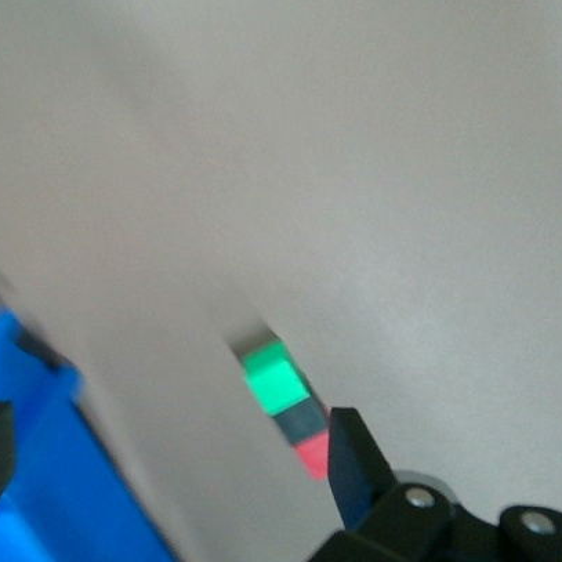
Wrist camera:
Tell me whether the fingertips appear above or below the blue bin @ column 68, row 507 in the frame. In the frame, the fingertips are above the blue bin @ column 68, row 507.
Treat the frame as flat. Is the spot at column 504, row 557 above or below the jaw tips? The spot at column 504, row 557 appears below the jaw tips in the frame.
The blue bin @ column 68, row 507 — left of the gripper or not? yes
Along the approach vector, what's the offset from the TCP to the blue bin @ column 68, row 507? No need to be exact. 17 centimetres ahead.
